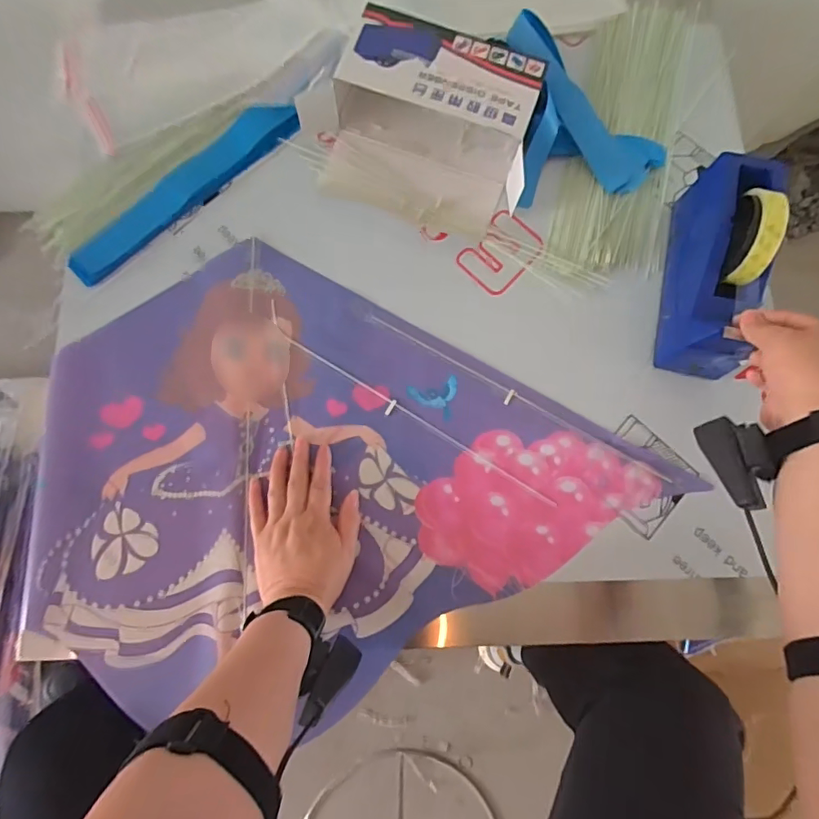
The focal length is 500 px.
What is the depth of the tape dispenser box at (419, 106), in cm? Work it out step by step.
Opposite edges: (295, 103), (522, 181)
True size ~ 26.8 cm
Size in the image = sqrt((522 - 295)**2 + (181 - 103)**2) = 240 px
Depth = focal length * true size / size in the image = 500 * 26.8 / 240 = 55.8 cm
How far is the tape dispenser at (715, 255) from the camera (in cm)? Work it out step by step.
Opposite edges: (742, 154), (705, 379)
True size ~ 23.0 cm
Size in the image = sqrt((742 - 705)**2 + (379 - 154)**2) = 228 px
Depth = focal length * true size / size in the image = 500 * 23.0 / 228 = 50.4 cm
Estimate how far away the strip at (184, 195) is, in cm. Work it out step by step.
Opposite edges: (76, 276), (292, 104)
True size ~ 31.8 cm
Size in the image = sqrt((292 - 76)**2 + (276 - 104)**2) = 276 px
Depth = focal length * true size / size in the image = 500 * 31.8 / 276 = 57.6 cm
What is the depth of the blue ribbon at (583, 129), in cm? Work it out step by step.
Opposite edges: (526, 9), (526, 208)
True size ~ 23.1 cm
Size in the image = 208 - 9 = 199 px
Depth = focal length * true size / size in the image = 500 * 23.1 / 199 = 58.0 cm
